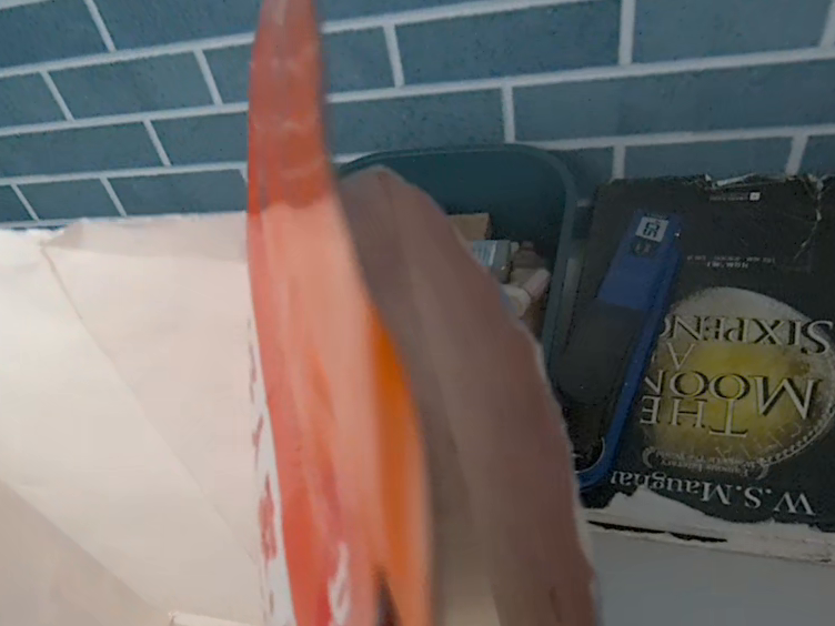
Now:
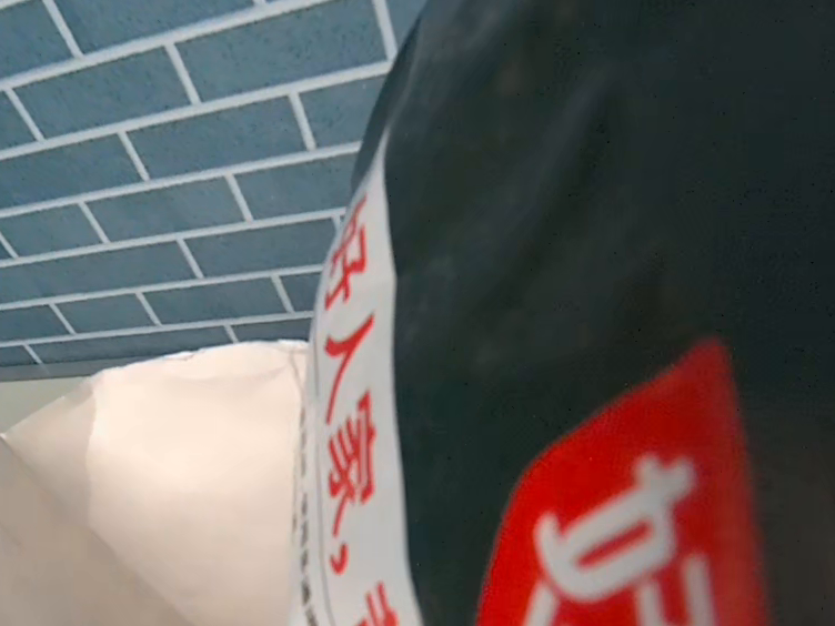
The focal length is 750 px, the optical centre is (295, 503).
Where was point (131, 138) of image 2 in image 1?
[97, 2]
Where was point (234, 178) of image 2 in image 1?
[204, 53]
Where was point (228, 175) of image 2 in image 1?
[197, 50]
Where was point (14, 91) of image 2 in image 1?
out of view
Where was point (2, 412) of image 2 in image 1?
out of view
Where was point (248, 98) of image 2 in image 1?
out of view
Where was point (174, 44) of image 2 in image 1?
out of view
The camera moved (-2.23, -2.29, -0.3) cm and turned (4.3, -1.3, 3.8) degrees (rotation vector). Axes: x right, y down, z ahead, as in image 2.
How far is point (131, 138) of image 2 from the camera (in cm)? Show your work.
Match in image 1: (97, 2)
Lens distortion: small, but non-square pixels can throw off triangulation
Estimated depth ≈ 48.2 cm
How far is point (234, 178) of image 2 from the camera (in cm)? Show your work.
Match in image 1: (204, 53)
Lens distortion: small, but non-square pixels can throw off triangulation
Estimated depth ≈ 48.9 cm
